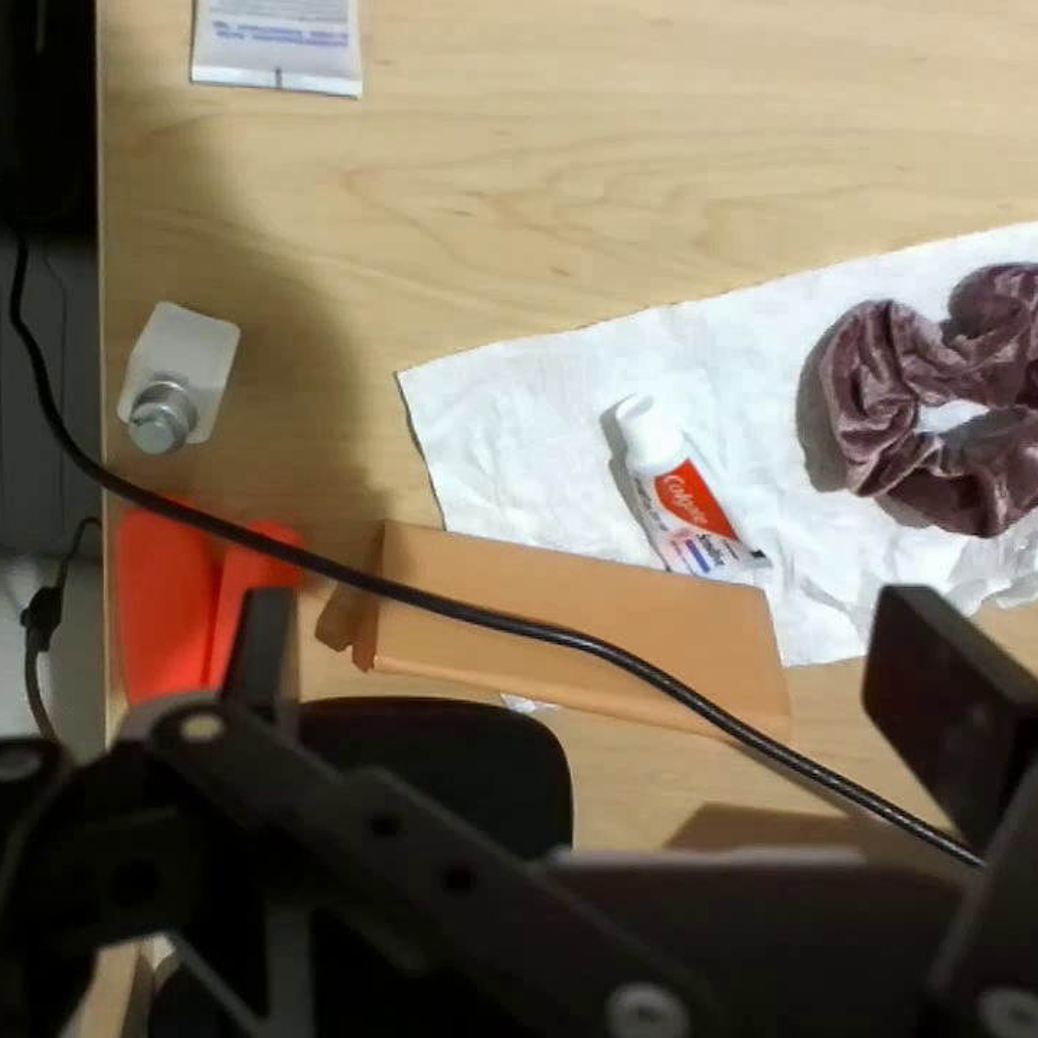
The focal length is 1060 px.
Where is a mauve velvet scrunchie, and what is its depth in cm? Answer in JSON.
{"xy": [1028, 362], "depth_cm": 36.8}
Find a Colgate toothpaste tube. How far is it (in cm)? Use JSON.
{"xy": [688, 498], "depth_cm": 40.0}
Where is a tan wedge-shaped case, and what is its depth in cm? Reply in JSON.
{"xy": [601, 600], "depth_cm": 41.3}
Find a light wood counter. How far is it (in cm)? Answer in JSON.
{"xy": [614, 173], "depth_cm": 35.2}
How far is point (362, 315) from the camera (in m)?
0.377
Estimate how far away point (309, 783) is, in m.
0.099
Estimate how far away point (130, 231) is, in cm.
36.1
